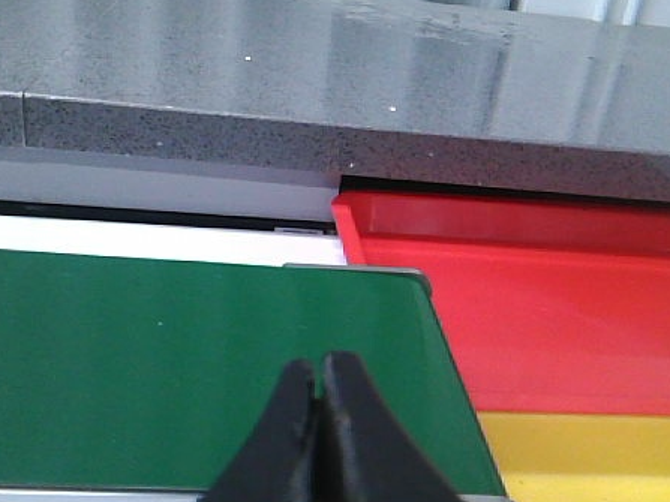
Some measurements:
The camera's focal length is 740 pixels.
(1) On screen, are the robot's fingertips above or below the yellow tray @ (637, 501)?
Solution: Above
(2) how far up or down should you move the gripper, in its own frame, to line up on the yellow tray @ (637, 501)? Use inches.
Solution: Down 7.2 inches
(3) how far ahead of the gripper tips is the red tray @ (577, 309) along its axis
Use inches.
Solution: About 14.1 inches
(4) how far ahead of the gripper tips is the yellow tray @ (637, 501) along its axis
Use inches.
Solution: About 7.4 inches
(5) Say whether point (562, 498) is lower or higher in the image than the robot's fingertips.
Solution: Lower
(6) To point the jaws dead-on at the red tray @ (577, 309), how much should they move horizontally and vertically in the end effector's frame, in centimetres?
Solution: Right 17.5 centimetres and down 17.0 centimetres
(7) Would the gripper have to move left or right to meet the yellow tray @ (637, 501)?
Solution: Right
